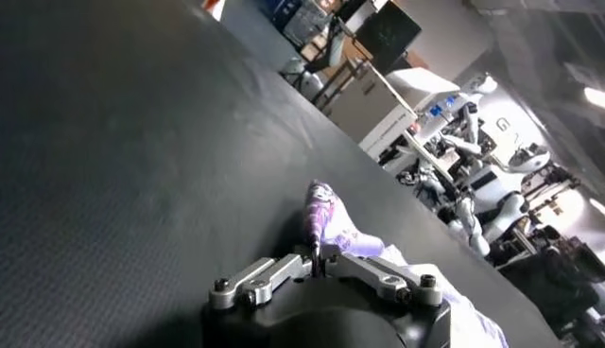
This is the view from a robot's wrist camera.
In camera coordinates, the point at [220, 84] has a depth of 1.2 feet.
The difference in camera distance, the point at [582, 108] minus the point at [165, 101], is 15.0 feet.
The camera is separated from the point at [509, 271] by 8.9 feet.
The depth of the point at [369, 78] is 5.5 feet.
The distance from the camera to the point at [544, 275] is 7.9 feet.
